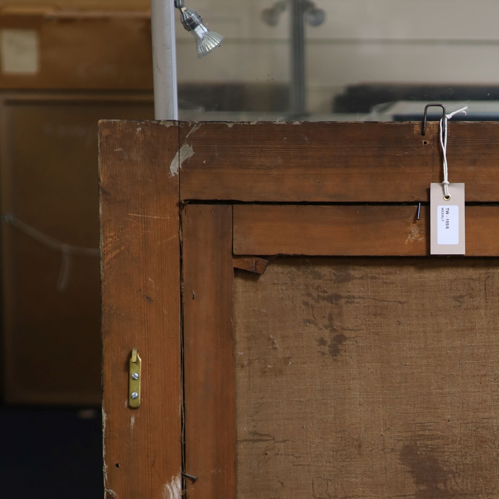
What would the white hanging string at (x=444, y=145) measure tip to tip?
10 centimeters
